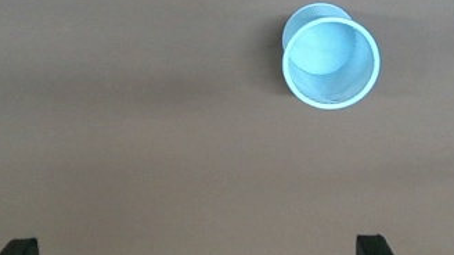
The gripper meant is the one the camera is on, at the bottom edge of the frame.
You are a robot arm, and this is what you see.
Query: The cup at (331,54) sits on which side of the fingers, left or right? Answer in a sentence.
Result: To grasp the cup at (331,54), the jaws have to slide right.
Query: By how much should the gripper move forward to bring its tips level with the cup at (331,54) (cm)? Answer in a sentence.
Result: In the pointing direction, the distance still to close between the jaws and the cup at (331,54) is 42.2 centimetres.
